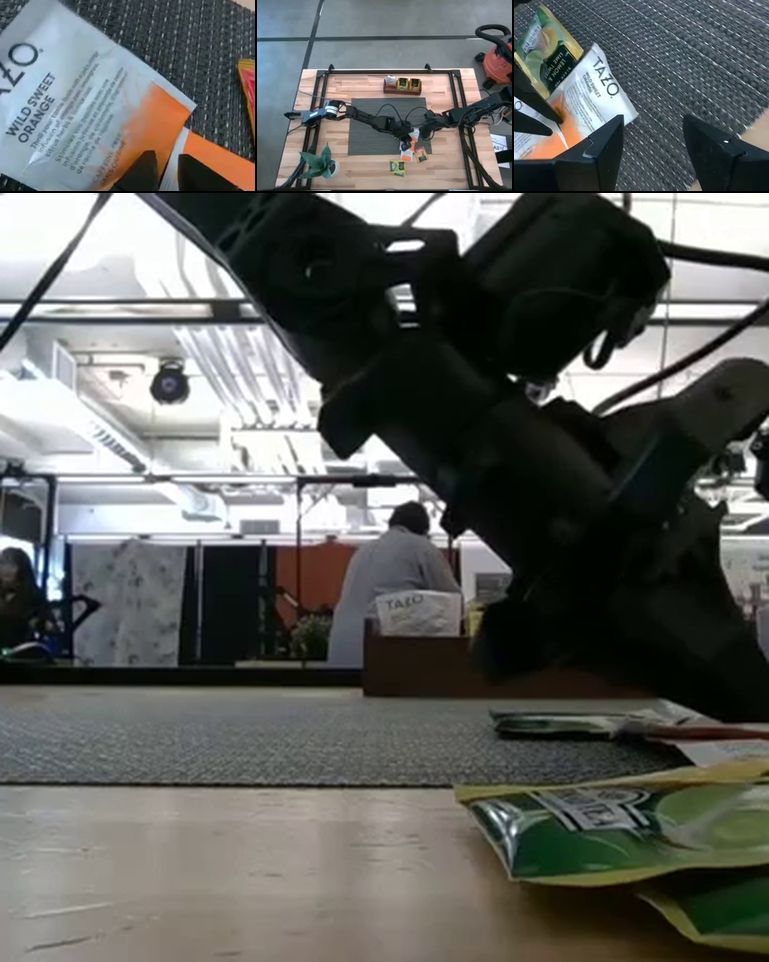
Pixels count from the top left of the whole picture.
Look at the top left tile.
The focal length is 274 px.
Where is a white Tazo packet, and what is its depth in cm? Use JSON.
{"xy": [55, 101], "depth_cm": 10.3}
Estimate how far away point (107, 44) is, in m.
0.119
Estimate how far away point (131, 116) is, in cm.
11.3
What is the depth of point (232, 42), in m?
0.154
